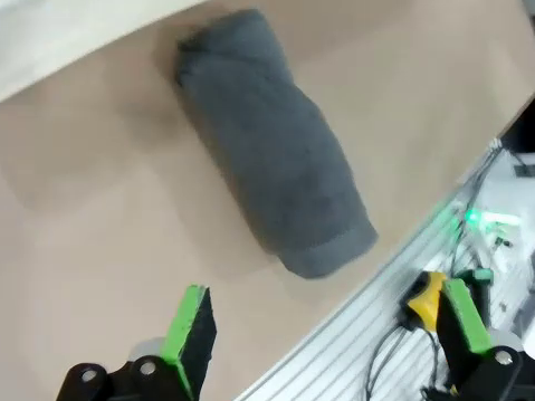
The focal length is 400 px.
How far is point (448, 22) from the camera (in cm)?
53.6
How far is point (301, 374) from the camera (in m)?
0.540
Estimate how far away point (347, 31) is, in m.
0.419
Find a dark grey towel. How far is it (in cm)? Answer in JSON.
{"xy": [287, 165], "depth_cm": 28.3}
